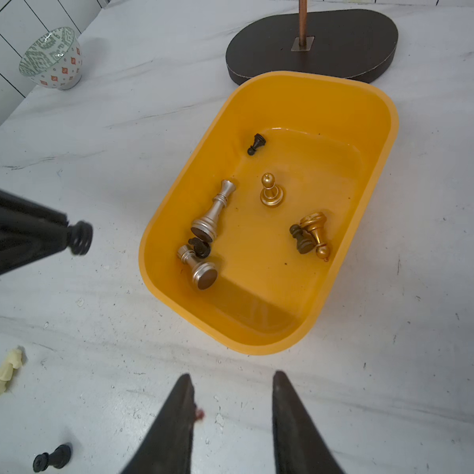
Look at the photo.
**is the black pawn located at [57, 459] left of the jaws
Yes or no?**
yes

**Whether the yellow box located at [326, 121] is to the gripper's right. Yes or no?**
yes

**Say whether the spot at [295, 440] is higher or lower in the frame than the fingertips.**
In the frame, the spot at [295, 440] appears lower than the fingertips.

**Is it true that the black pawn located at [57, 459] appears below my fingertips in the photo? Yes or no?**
Yes.

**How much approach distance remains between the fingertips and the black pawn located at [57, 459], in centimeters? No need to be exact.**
About 7 cm, forward only.

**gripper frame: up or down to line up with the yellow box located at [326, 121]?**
You'd move up.

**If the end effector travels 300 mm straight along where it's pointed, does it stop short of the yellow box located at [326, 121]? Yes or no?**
no

